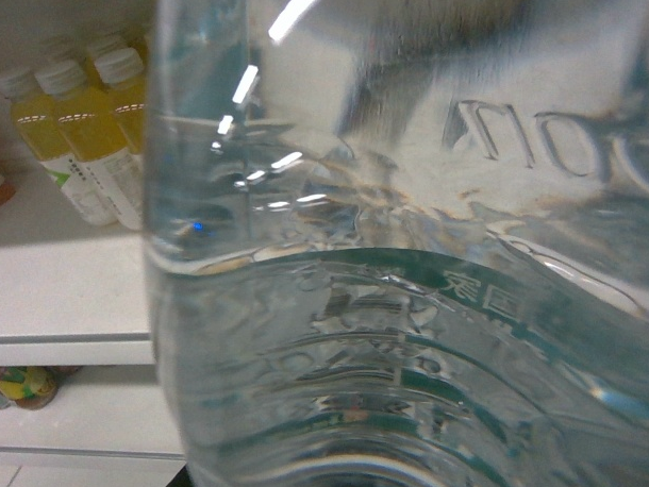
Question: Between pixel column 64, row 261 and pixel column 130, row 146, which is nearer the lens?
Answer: pixel column 130, row 146

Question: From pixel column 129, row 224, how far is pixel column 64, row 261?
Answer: roughly 8.9 centimetres

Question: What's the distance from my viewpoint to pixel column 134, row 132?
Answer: roughly 41.6 centimetres

